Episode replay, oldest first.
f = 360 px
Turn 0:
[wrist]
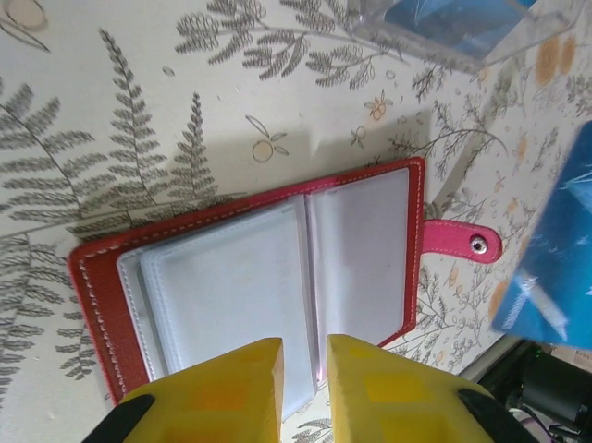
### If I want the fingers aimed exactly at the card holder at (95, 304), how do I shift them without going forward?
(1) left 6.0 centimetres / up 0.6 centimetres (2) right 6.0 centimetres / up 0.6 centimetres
(1)

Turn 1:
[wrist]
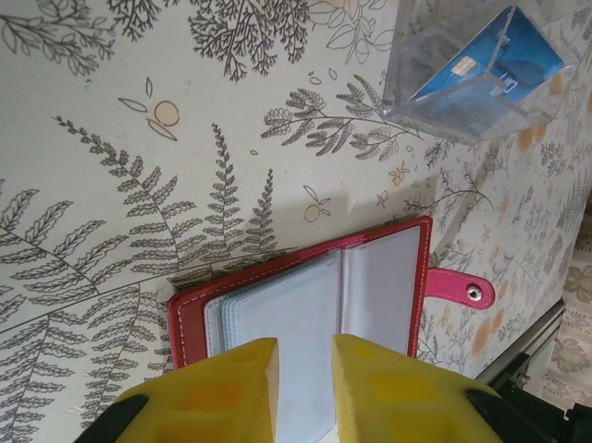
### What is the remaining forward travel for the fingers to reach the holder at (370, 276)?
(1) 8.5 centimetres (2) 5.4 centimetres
(1)

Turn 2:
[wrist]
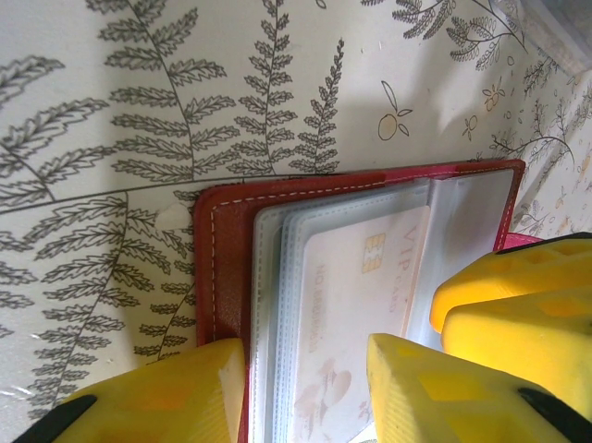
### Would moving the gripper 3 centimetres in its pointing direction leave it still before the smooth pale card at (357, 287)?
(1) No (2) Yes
(1)

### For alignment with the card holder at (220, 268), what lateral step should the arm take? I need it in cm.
Left 2.0 centimetres.

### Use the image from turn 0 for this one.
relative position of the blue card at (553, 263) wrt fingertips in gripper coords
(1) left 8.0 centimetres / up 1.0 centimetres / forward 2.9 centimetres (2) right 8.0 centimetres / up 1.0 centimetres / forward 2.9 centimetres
(2)

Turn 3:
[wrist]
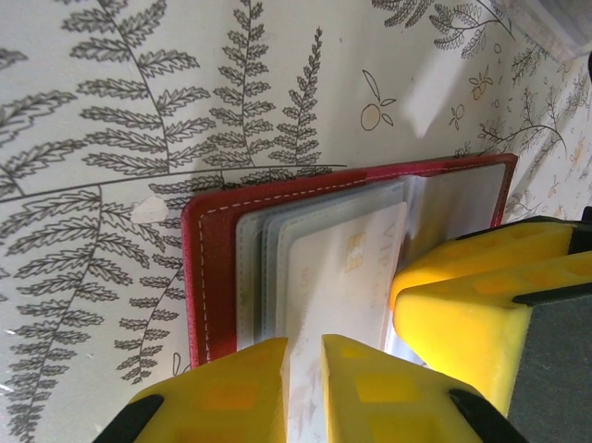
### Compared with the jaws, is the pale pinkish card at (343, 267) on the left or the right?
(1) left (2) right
(2)

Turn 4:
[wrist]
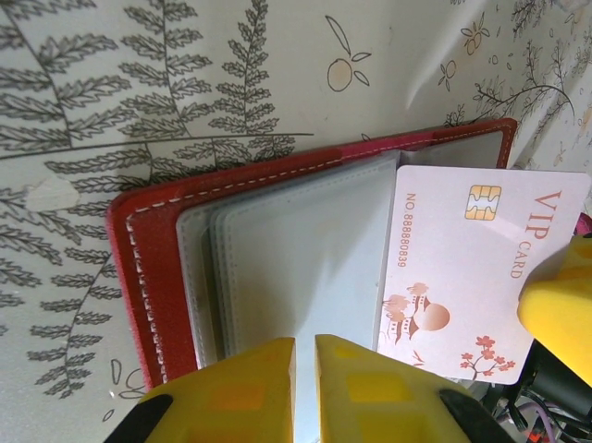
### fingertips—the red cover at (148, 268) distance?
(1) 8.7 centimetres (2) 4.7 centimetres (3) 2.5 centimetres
(2)

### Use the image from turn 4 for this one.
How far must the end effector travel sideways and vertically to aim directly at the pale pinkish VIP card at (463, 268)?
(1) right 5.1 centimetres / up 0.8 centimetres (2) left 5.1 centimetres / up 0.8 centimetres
(1)

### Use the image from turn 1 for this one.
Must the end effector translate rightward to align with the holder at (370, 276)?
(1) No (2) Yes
(2)

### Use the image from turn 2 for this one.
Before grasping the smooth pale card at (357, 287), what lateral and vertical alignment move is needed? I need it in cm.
Right 1.5 centimetres / up 0.7 centimetres.

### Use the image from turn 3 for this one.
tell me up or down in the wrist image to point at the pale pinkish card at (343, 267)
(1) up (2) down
(1)

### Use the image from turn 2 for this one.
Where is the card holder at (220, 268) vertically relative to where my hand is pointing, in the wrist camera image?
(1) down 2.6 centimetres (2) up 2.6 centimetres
(2)

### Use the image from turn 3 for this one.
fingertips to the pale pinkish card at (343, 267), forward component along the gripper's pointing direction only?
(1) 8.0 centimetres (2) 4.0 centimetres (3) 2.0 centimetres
(3)

